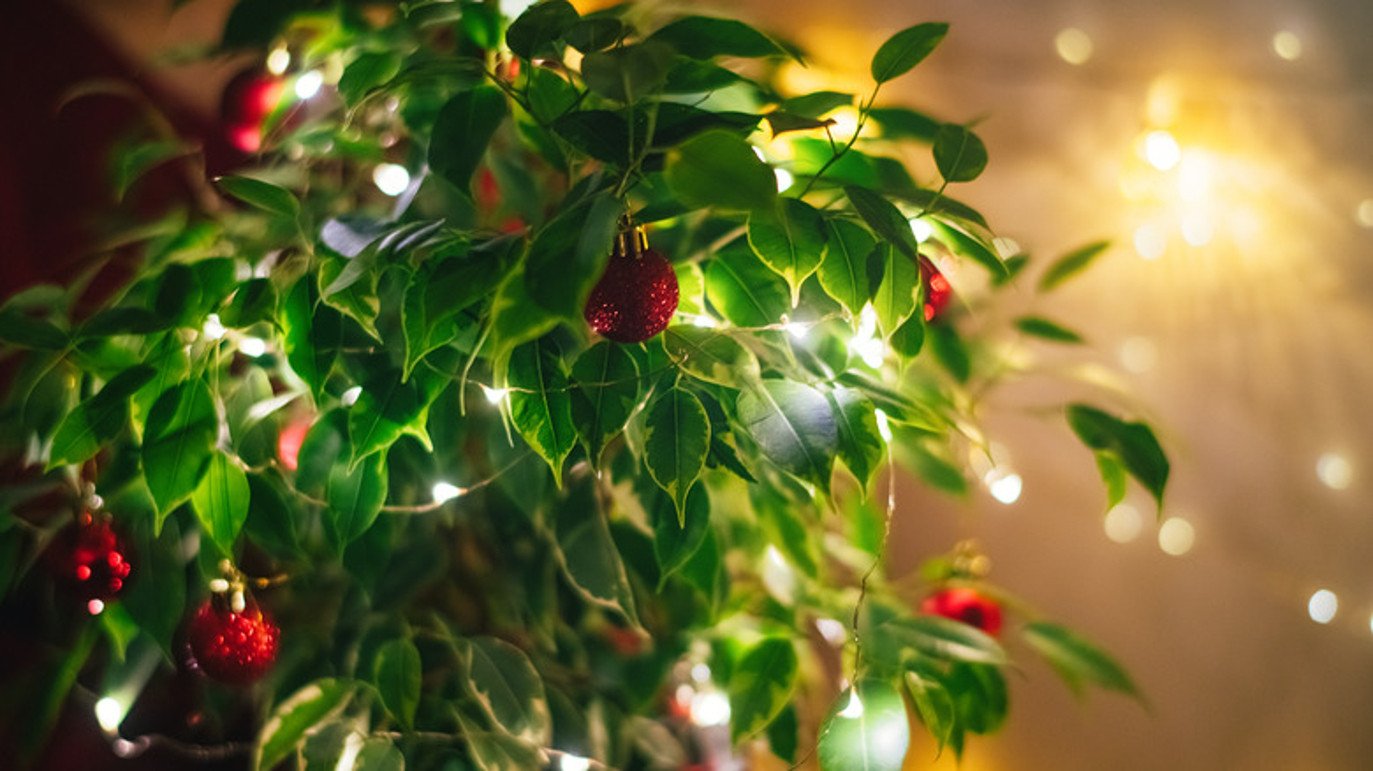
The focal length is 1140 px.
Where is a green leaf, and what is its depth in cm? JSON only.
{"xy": [541, 402], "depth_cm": 39.1}
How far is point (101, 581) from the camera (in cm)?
48.5
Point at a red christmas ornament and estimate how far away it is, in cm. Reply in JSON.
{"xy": [632, 293], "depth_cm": 37.6}
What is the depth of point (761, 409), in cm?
38.0
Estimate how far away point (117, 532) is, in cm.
49.9
